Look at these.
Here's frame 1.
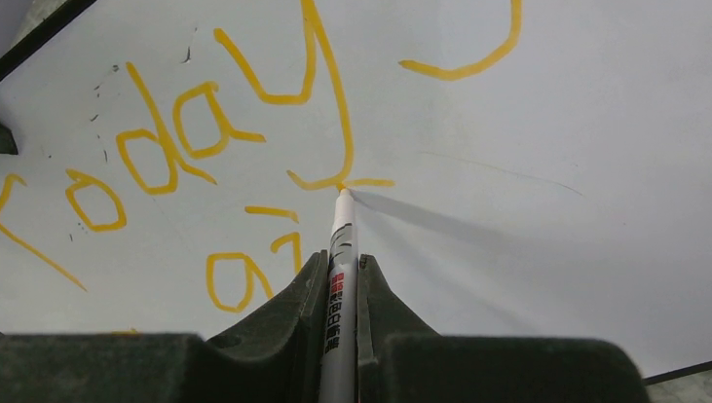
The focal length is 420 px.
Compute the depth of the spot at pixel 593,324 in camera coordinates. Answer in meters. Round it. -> 0.21 metres.
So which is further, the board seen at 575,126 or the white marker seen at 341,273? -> The board.
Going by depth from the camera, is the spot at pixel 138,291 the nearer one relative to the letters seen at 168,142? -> No.
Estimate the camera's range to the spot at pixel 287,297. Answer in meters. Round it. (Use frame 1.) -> 0.10 metres.
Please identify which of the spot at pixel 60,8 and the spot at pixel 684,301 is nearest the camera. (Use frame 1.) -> The spot at pixel 60,8.
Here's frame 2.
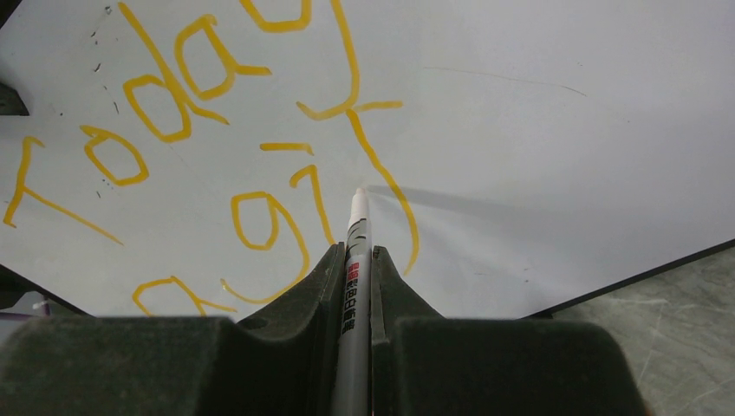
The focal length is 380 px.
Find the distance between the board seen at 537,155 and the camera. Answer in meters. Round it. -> 0.18 metres.
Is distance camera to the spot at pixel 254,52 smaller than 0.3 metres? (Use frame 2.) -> Yes.
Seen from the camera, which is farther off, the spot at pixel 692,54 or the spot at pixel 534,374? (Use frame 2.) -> The spot at pixel 692,54.
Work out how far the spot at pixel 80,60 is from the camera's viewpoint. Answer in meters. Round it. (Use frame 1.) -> 0.17 metres.
